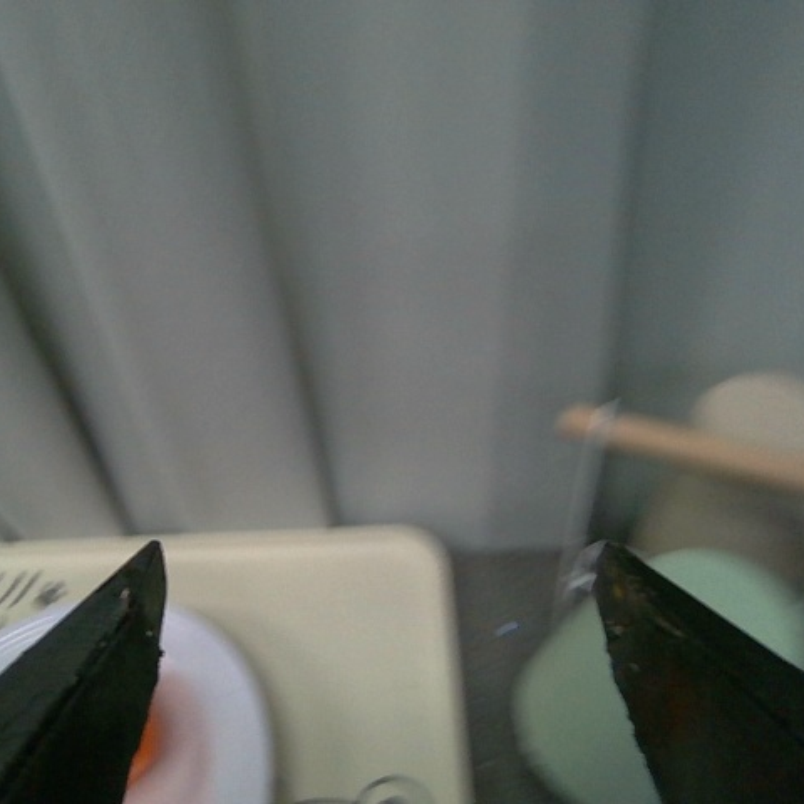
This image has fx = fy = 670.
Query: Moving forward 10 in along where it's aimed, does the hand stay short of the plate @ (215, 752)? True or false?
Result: False.
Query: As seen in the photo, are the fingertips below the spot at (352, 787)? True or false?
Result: False.
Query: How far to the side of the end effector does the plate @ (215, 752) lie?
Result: 2.5 in to the left.
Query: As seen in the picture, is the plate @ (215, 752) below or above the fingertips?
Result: Below.
